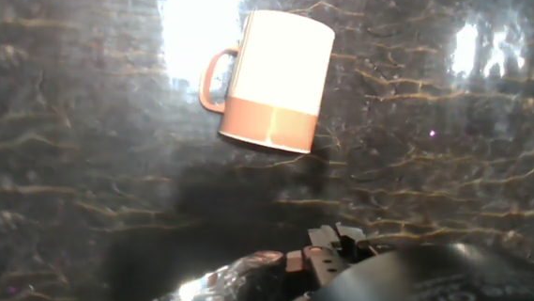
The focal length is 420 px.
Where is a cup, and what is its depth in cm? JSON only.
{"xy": [269, 106], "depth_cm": 33.8}
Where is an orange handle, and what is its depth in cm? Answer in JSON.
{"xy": [218, 107], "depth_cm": 39.2}
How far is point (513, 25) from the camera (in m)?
0.439
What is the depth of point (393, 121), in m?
0.434
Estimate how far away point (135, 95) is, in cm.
39.5
